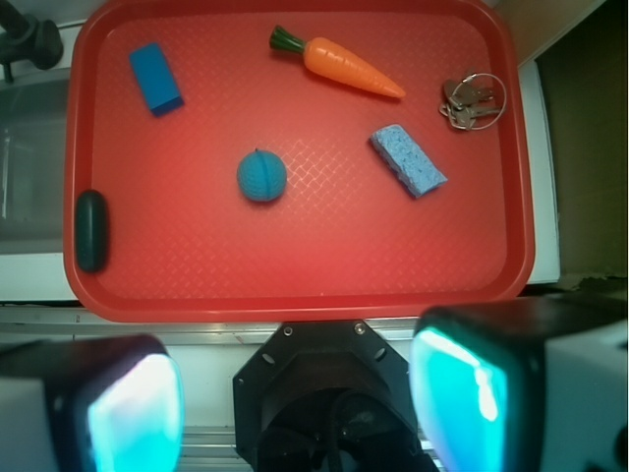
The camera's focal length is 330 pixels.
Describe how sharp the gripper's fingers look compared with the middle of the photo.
Blurry and out of focus
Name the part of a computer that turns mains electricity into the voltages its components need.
The power supply unit
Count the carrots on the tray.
There is one carrot on the tray.
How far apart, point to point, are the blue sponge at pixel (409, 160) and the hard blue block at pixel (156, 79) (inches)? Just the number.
9.0
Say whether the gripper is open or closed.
The gripper is open.
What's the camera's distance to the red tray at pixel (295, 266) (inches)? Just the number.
11.0
